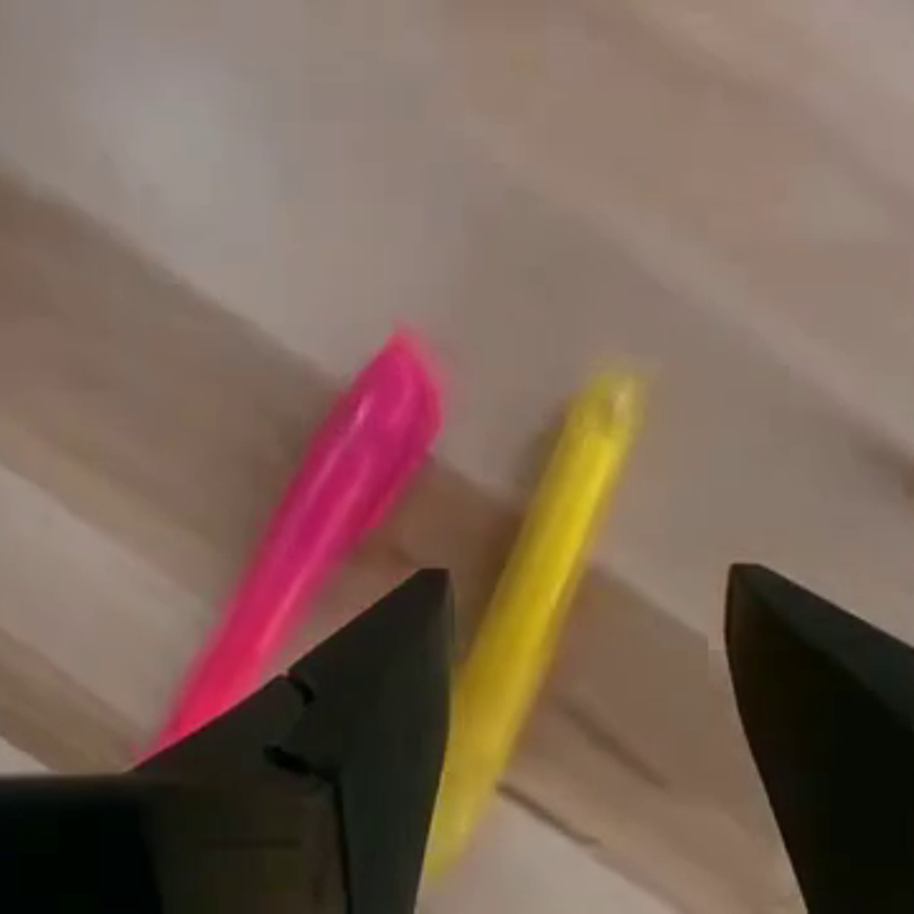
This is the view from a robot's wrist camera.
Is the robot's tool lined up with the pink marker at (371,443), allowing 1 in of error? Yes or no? no
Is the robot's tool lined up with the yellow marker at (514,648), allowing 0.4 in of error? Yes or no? no
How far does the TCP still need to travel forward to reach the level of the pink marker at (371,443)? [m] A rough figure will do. 0.03 m
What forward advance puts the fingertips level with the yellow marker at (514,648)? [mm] 17 mm
